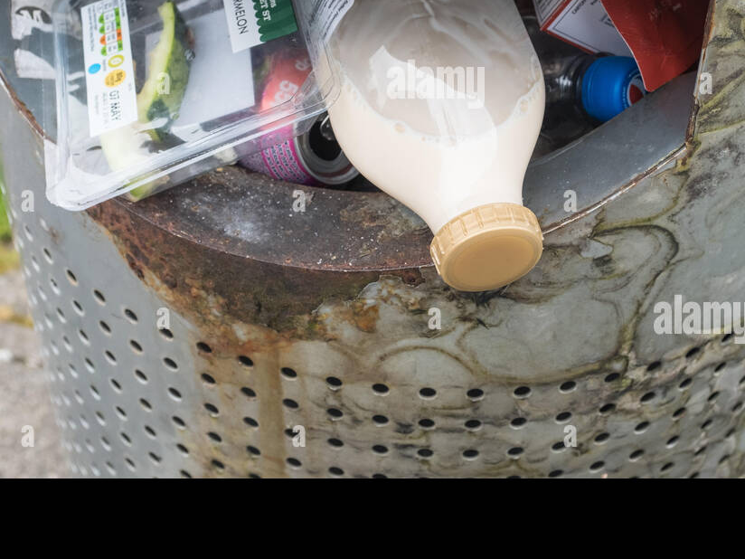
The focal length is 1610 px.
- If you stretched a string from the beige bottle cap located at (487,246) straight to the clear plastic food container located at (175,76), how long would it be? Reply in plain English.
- approx 0.181 meters
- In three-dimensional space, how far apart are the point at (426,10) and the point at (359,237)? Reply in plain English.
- About 0.106 meters apart.
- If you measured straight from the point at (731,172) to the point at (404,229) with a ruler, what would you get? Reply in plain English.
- Best guess: 0.148 meters.
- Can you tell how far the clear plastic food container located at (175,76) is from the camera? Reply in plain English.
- I'd estimate 0.743 meters.
